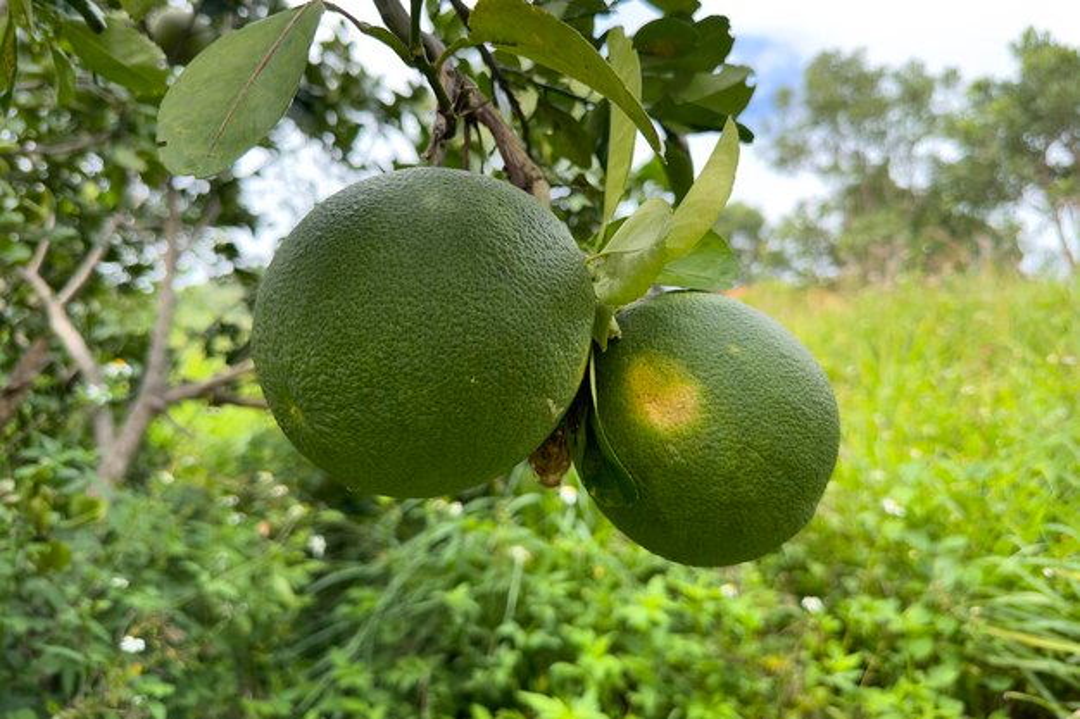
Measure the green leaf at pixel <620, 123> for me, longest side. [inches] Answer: About 3.4 inches.
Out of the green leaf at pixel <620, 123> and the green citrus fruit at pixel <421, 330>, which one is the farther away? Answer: The green leaf.
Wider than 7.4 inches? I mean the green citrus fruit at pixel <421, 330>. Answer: No.
